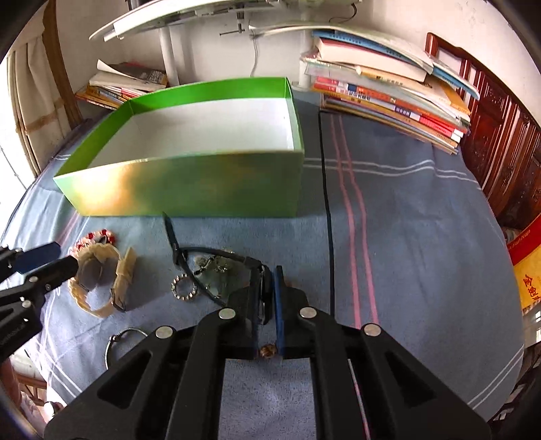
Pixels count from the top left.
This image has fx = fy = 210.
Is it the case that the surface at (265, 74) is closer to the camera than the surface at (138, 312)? no
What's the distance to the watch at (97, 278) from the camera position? 15.4 cm
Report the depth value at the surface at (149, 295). 14.9 cm
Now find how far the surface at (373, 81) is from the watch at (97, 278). 43.7 cm
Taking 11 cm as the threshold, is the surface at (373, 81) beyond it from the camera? yes
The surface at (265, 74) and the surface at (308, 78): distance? 14.1 cm
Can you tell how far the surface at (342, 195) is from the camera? 20.8 cm
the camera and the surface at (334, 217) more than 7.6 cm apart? yes
